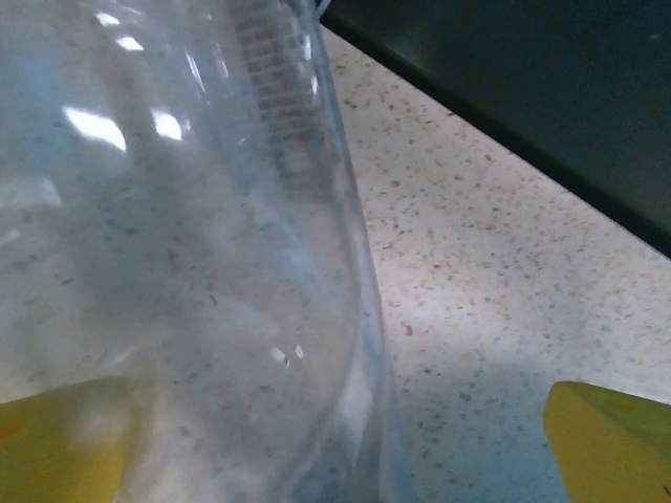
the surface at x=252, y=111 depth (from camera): 15 cm
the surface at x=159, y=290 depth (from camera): 13 cm
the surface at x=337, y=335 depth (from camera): 15 cm
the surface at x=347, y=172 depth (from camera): 16 cm
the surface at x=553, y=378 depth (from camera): 20 cm
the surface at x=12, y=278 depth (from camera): 11 cm
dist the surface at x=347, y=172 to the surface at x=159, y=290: 8 cm
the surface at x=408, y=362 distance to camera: 16 cm
